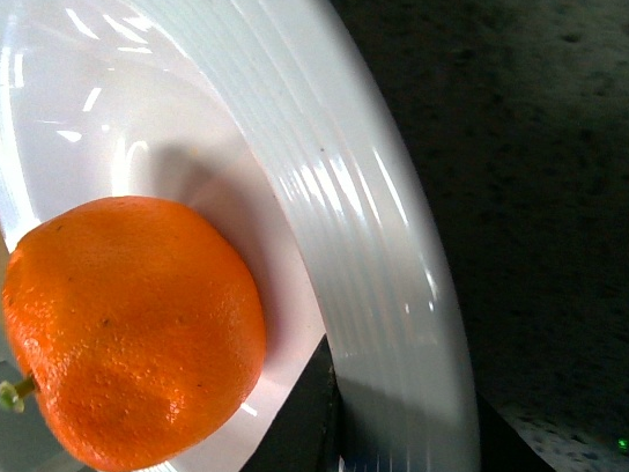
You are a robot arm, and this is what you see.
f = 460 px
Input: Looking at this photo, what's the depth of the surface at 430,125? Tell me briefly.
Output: The scene depth at the surface at 430,125 is 3.4 in.
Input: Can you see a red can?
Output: no
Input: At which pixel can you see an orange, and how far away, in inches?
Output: 132,330, 4.2 in
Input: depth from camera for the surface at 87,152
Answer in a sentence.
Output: Relative to the camera, the surface at 87,152 sits at a depth of 6.5 in.
